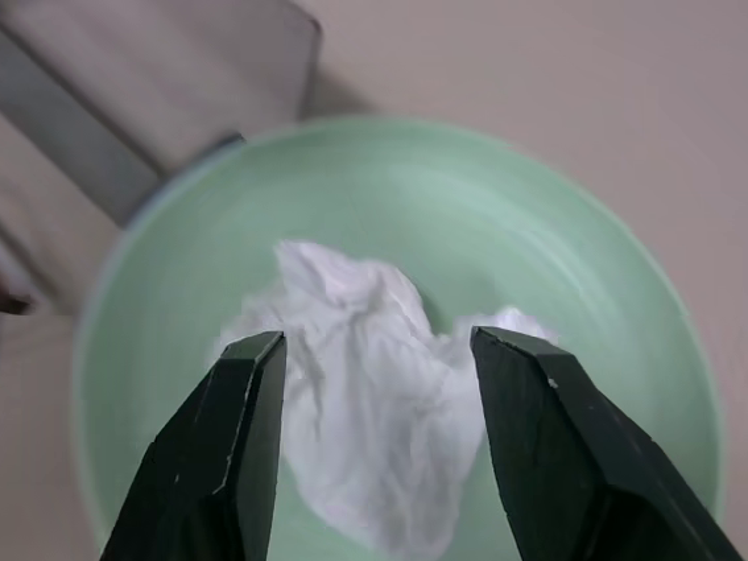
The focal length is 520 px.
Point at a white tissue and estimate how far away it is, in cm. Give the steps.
Location: (383, 416)
Edges: (305, 499), (412, 284)
Apparent size = √((412 - 305)² + (499 - 284)²) = 240 px
True size ≈ 7.6 cm
Depth = focal length × true size / apparent size = 520 × 7.6 / 240 = 16.5 cm
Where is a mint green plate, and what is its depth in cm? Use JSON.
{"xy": [486, 227], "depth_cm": 19.1}
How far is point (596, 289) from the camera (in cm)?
18.3
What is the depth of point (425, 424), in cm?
15.2
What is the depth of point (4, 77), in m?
0.19
